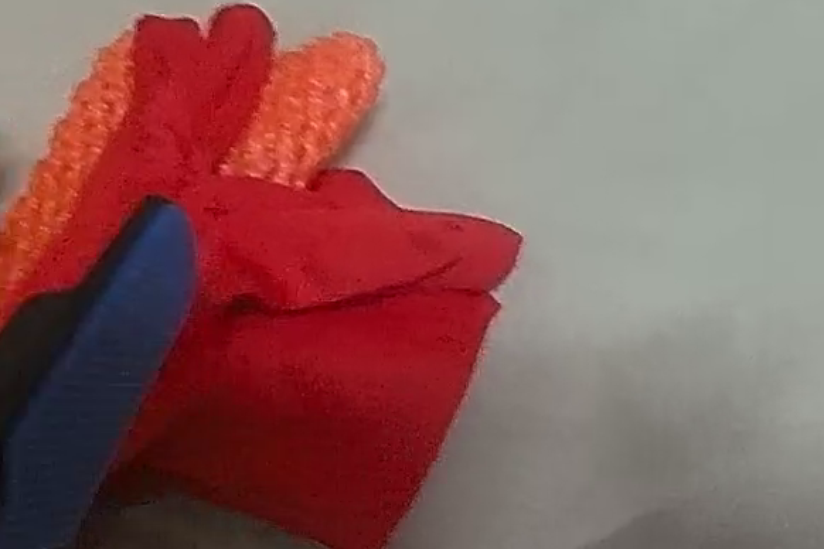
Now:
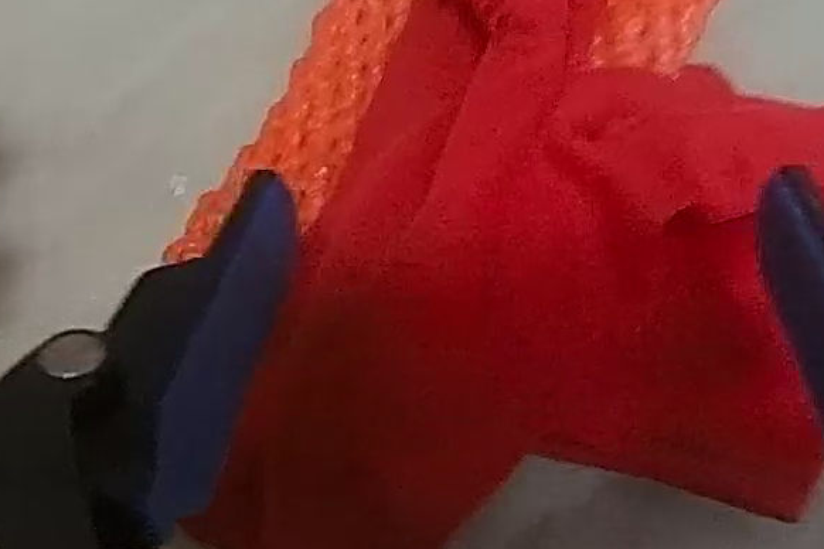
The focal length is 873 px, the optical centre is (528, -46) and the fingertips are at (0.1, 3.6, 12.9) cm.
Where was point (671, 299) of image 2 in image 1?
[255, 375]
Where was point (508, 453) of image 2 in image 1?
[146, 491]
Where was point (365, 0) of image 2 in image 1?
[93, 111]
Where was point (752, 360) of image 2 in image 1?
[327, 429]
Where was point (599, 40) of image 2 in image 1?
[234, 152]
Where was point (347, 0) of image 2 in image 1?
[80, 110]
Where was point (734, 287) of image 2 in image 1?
[303, 361]
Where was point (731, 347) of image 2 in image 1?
[309, 417]
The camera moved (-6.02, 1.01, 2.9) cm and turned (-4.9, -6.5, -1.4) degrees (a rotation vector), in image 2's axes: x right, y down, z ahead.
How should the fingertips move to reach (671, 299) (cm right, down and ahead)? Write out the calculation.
In image 1: (255, 375)
Lens distortion: too large to triangulate
Depth ≈ 12.9 cm
Right of the camera ≈ 2.3 cm
Down from the camera ≈ 5.5 cm
Offset = (right, down, depth) − fingertips = (2.3, 5.5, 12.9) − (0.1, 3.6, 12.9) = (2.2, 1.9, 0.0) cm
Would the fingertips close on that exact spot? maybe
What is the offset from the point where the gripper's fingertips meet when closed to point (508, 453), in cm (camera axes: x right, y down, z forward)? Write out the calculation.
In image 1: (146, 491)
Lens distortion: too large to triangulate
Depth ≈ 11.9 cm
Right of the camera ≈ -0.3 cm
Down from the camera ≈ 7.7 cm
Offset = (right, down, depth) − fingertips = (-0.3, 7.7, 11.9) − (0.1, 3.6, 12.9) = (-0.4, 4.1, -1.0) cm
Would the fingertips close on that exact spot? no
